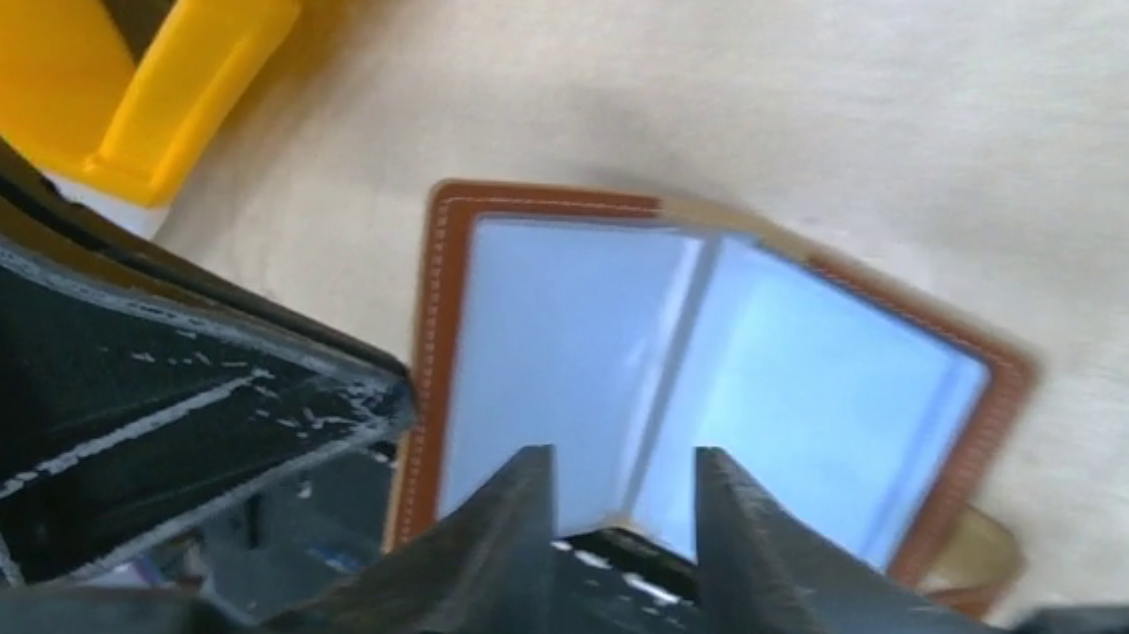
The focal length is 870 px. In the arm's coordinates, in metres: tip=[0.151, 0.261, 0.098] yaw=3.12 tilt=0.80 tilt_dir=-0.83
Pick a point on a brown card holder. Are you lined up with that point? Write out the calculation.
Brown card holder: at (958, 561)
Where the gripper would land, going straight down: (813, 357)
Gap right in the picture ≈ 0.037 m
Gap up in the picture ≈ -0.049 m
Picture right, in the arm's axes = (cos(yaw), sin(yaw)) = (cos(3.12), sin(3.12)) = (-1.000, 0.022)
Picture up, in the arm's axes = (-sin(yaw), cos(yaw)) = (-0.022, -1.000)
Move = gap right · picture right + gap up · picture up = 0.037 · (-1.000, 0.022) + (-0.049) · (-0.022, -1.000) = (-0.036, 0.050) m
Goal = tip + move = (0.151, 0.261) + (-0.036, 0.050) = (0.115, 0.311) m
Distance to move = √((-0.036)² + 0.050²) = 0.062 m
Lined up (within 0.02 m)? 0.062 ≥ 0.02, so no
